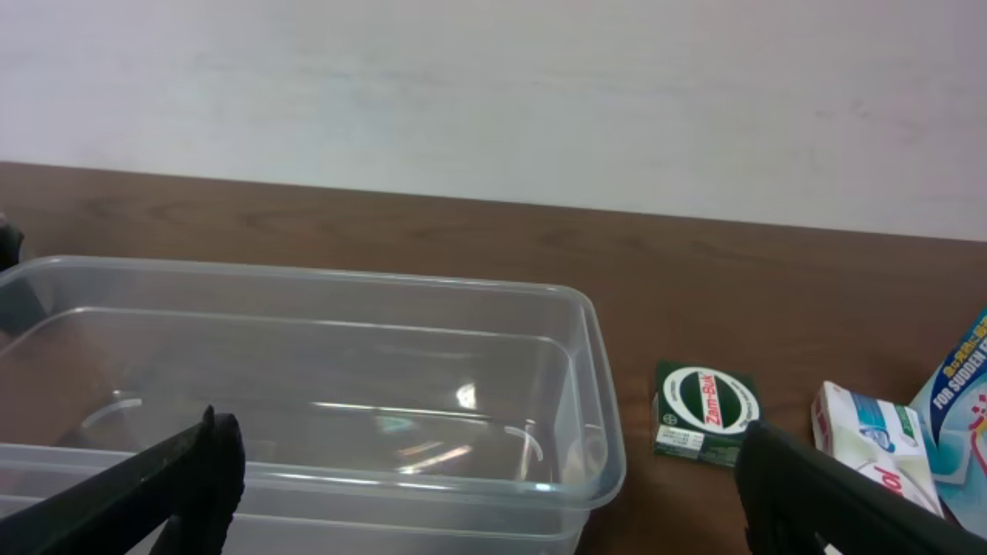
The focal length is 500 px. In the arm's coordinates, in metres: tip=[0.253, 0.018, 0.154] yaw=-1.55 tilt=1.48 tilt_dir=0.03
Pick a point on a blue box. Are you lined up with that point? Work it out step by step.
Blue box: pixel (964, 403)
Where the gripper would land if lowered vertically: below the picture
Error right in the picture ≈ 0.261 m
Error up in the picture ≈ 0.142 m
Picture right, in the arm's axes = (cos(yaw), sin(yaw)) = (cos(-1.55), sin(-1.55)) = (0.021, -1.000)
Picture up, in the arm's axes = (-sin(yaw), cos(yaw)) = (1.000, 0.021)
Move = error right * picture right + error up * picture up = 0.261 * (0.021, -1.000) + 0.142 * (1.000, 0.021) = (0.147, -0.258) m
Target = tip + move = (0.253, 0.018) + (0.147, -0.258) = (0.400, -0.240) m
Distance to move = sqrt(0.147^2 + (-0.258)^2) = 0.297 m
Lined up (within 0.02 m)? 0.297 >= 0.02, so no
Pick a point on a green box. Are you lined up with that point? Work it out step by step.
Green box: pixel (705, 415)
Where the gripper would land if lowered vertically: below the picture
Error right in the picture ≈ 0.124 m
Error up in the picture ≈ 0.150 m
Picture right, in the arm's axes = (cos(yaw), sin(yaw)) = (cos(-1.55), sin(-1.55)) = (0.021, -1.000)
Picture up, in the arm's axes = (-sin(yaw), cos(yaw)) = (1.000, 0.021)
Move = error right * picture right + error up * picture up = 0.124 * (0.021, -1.000) + 0.150 * (1.000, 0.021) = (0.153, -0.121) m
Target = tip + move = (0.253, 0.018) + (0.153, -0.121) = (0.406, -0.103) m
Distance to move = sqrt(0.153^2 + (-0.121)^2) = 0.195 m
Lined up (within 0.02 m)? 0.195 >= 0.02, so no
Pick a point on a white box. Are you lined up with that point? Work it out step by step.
White box: pixel (879, 440)
Where the gripper would land if lowered vertically: below the picture
Error right in the picture ≈ 0.213 m
Error up in the picture ≈ 0.130 m
Picture right, in the arm's axes = (cos(yaw), sin(yaw)) = (cos(-1.55), sin(-1.55)) = (0.021, -1.000)
Picture up, in the arm's axes = (-sin(yaw), cos(yaw)) = (1.000, 0.021)
Move = error right * picture right + error up * picture up = 0.213 * (0.021, -1.000) + 0.130 * (1.000, 0.021) = (0.134, -0.210) m
Target = tip + move = (0.253, 0.018) + (0.134, -0.210) = (0.387, -0.192) m
Distance to move = sqrt(0.134^2 + (-0.210)^2) = 0.249 m
Lined up (within 0.02 m)? 0.249 >= 0.02, so no
